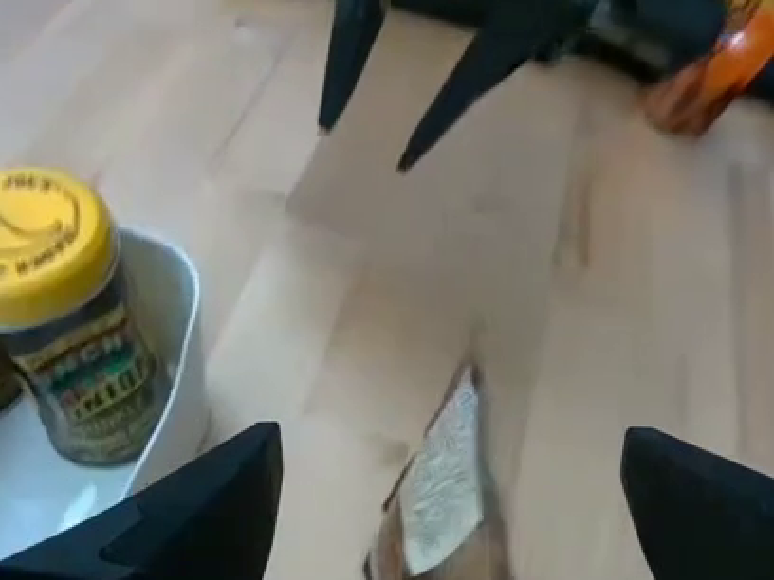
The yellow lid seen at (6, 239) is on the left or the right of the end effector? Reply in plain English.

The yellow lid seen at (6, 239)? left.

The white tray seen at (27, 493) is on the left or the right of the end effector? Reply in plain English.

The white tray? left.

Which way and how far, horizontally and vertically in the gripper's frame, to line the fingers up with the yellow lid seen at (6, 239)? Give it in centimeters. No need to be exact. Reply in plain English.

It's 10 cm left and 3 cm up in the gripper's frame.

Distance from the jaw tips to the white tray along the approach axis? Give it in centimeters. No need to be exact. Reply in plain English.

10 cm forward.

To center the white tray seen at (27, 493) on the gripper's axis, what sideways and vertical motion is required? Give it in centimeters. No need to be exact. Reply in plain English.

Aligning the claw with the white tray seen at (27, 493) in gripper coordinates takes 14 cm left and 7 cm down.

